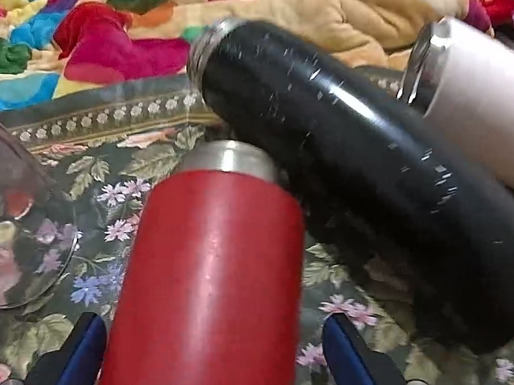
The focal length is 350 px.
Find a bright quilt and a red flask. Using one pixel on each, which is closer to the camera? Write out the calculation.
Bright quilt: at (100, 15), depth ~ 39.1 cm
Red flask: at (202, 350), depth ~ 8.2 cm
Comparison: 8.2 < 39.1
Answer: red flask
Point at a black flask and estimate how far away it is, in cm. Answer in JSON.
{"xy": [373, 202], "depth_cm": 12.8}
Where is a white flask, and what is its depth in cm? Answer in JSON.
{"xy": [504, 111], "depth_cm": 13.4}
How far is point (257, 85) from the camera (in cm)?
14.9
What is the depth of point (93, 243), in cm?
16.2
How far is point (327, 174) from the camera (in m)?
0.141
